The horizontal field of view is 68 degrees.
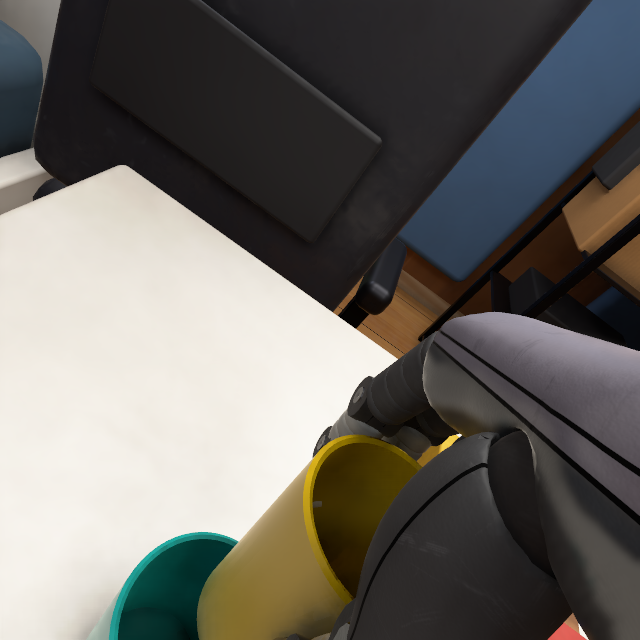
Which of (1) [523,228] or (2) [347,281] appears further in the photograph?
(1) [523,228]

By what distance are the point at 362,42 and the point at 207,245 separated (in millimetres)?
251

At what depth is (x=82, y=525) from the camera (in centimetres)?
25.9

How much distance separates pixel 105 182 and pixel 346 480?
0.41 m

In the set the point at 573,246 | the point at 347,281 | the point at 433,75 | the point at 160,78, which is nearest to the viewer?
the point at 433,75

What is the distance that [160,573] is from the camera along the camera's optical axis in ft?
0.70

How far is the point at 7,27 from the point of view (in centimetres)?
82.9

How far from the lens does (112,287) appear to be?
0.38 meters

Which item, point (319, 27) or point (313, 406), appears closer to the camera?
point (313, 406)

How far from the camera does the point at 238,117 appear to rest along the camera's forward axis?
0.52 metres

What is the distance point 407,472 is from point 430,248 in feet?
6.61

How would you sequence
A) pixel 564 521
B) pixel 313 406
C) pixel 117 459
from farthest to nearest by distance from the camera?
1. pixel 313 406
2. pixel 117 459
3. pixel 564 521

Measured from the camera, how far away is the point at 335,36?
0.47 m

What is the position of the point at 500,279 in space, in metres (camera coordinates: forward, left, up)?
(1.877, -0.709, 0.159)

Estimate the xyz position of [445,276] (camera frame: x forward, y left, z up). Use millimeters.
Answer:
(2308, -606, 210)

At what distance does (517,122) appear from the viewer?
1.74 meters

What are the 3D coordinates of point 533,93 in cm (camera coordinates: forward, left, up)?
(168.3, -75.2, 79.8)

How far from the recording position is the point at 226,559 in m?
0.17

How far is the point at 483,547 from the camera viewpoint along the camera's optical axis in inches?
2.68

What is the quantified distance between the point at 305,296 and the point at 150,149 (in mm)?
283

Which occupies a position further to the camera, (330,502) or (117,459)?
(117,459)

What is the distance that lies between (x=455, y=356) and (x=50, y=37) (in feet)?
3.99

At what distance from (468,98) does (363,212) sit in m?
0.16
